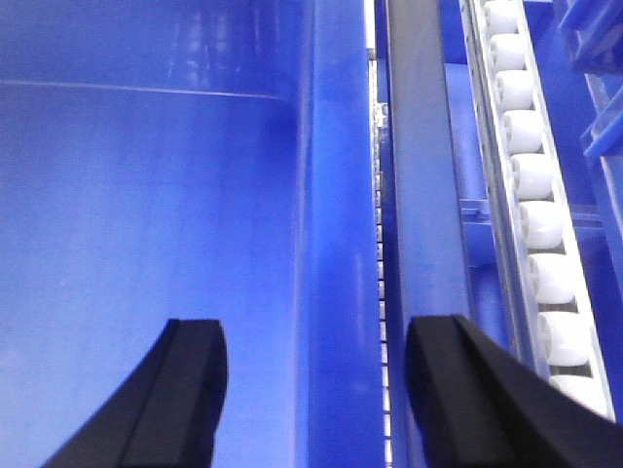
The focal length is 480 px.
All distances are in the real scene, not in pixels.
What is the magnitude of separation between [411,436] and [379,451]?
0.055 metres

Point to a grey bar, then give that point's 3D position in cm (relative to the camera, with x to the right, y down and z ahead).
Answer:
(420,145), at (6.3, -4.2, 27.8)

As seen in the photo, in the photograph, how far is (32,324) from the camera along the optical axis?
0.261 m

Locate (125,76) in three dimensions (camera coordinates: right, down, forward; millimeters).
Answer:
(-117, -90, 306)

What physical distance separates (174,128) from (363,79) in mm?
150

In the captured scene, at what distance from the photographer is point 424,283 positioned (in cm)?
24.3

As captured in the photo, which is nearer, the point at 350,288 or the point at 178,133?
the point at 350,288

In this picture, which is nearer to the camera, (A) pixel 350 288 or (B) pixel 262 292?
(A) pixel 350 288

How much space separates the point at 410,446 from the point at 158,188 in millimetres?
198

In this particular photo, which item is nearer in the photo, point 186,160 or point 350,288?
point 350,288

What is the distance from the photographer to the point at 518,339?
30.7 cm

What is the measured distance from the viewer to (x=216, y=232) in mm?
286

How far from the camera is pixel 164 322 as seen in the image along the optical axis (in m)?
0.264

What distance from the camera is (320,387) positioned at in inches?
7.03

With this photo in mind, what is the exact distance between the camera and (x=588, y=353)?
282 millimetres

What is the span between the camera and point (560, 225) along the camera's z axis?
317mm

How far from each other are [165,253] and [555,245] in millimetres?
245

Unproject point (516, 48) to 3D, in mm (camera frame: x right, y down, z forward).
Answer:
(161, -134, 380)
